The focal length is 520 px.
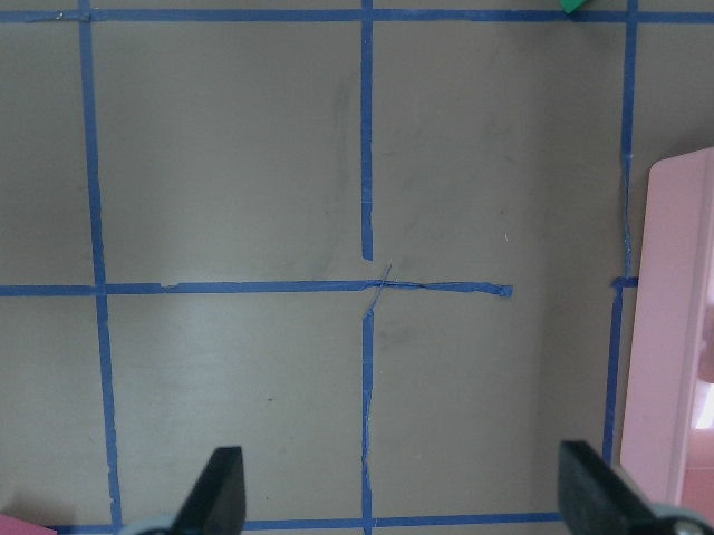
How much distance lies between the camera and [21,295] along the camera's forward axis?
0.465 metres

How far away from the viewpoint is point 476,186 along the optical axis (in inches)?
18.35

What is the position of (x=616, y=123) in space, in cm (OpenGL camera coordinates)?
(23.1, 13.1, -46.2)

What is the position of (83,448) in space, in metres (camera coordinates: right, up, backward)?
(-0.260, -0.170, -0.488)

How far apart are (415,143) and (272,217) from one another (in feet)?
0.470

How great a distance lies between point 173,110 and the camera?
44.8 cm

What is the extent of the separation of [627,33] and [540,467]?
40.9cm

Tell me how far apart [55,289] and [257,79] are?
10.26 inches

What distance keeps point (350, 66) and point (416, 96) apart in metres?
0.063

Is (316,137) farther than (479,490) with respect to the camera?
No

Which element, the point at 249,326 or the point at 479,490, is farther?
the point at 479,490

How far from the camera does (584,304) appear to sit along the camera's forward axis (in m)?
0.485

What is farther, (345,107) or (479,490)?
(479,490)

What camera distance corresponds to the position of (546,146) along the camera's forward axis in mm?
463

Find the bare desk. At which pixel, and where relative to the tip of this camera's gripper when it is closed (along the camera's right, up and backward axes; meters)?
(224, 167), offset (-0.130, 0.147, -0.296)

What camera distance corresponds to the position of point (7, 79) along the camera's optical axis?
0.440 m

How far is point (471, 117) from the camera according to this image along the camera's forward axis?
18.01 inches

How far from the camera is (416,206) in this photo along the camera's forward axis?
467 millimetres
